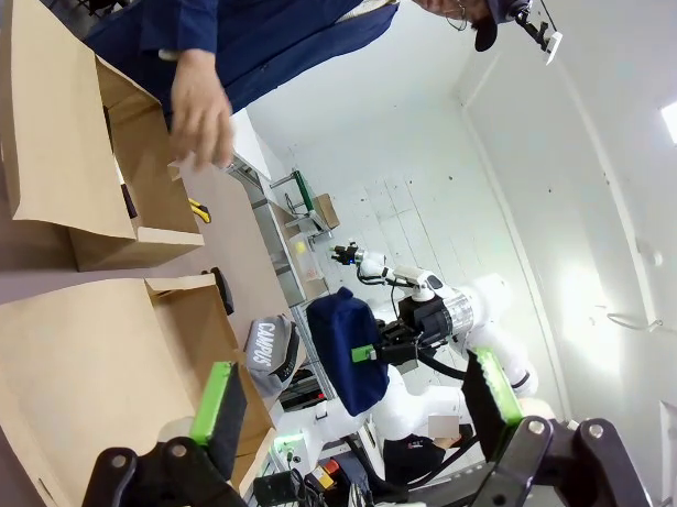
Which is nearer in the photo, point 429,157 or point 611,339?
point 611,339

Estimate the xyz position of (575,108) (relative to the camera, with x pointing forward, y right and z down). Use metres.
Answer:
(2.096, 1.491, -0.921)

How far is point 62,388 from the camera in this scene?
20.2cm

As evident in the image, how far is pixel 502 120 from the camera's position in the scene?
2.987 meters

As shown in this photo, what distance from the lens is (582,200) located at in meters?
2.368

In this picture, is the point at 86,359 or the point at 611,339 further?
the point at 611,339

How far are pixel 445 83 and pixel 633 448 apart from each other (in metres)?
3.523

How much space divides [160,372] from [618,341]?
9.949ft

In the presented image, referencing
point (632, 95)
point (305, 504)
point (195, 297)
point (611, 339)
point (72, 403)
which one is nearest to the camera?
point (72, 403)

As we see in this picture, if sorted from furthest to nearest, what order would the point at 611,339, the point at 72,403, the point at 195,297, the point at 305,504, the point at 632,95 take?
the point at 611,339, the point at 632,95, the point at 305,504, the point at 195,297, the point at 72,403

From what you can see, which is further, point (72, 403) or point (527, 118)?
point (527, 118)

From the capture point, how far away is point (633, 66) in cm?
148.2

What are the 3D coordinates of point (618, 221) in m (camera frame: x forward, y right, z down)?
(2.072, 1.753, -0.208)

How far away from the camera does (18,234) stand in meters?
0.287

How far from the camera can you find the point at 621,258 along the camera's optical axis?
214.5 cm

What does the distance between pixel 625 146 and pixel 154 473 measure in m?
2.477

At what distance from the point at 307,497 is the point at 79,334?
97.4 centimetres

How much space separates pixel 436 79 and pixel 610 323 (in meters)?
2.437

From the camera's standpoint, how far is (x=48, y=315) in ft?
0.711

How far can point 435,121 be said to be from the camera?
139.35 inches

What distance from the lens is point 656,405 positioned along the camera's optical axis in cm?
197.8

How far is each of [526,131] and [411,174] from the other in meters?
1.132

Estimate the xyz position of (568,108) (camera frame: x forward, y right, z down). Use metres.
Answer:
(2.158, 1.480, -0.940)
